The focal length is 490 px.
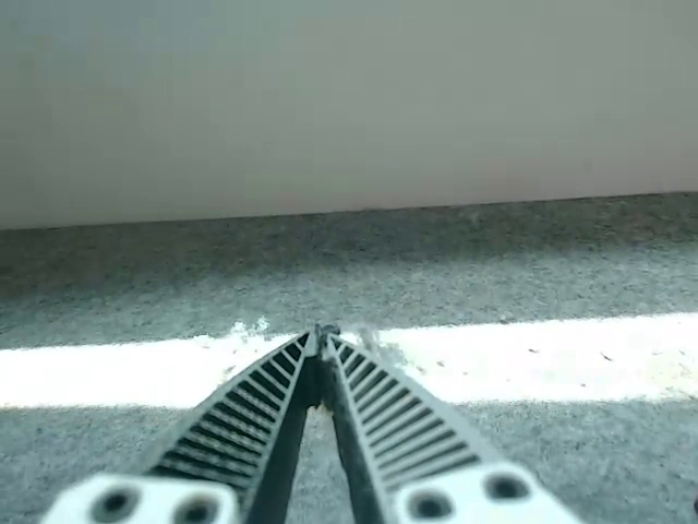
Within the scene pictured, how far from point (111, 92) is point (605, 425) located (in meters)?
0.436

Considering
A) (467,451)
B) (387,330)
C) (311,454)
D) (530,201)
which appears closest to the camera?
(467,451)

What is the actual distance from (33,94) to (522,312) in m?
0.433

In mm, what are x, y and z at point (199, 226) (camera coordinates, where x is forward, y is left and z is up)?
(470, 143, 34)

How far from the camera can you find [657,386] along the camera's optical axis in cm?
28.0

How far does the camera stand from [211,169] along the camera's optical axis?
457 millimetres

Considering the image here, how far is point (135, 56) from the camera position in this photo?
403 mm

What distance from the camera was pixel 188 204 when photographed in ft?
1.560

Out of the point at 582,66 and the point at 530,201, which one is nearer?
the point at 582,66

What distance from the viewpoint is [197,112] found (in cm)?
42.9

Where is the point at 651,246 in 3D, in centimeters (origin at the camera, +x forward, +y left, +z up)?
(40.4, -24.8, 1.3)

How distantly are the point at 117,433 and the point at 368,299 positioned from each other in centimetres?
18.0

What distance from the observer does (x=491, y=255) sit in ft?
1.321

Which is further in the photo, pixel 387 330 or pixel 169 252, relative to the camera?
pixel 169 252

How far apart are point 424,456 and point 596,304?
12.11 inches

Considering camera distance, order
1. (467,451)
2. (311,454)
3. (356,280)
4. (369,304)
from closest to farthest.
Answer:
(467,451)
(311,454)
(369,304)
(356,280)

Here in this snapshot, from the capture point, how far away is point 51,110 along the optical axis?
1.393ft

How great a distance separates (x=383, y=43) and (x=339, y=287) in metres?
0.202

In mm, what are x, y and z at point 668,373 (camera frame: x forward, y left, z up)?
(288, -186, -65)

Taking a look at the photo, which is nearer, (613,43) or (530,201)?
(613,43)

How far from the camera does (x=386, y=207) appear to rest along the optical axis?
19.00 inches

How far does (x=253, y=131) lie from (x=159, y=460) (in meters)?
0.392

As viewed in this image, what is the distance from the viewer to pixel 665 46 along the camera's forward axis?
407mm
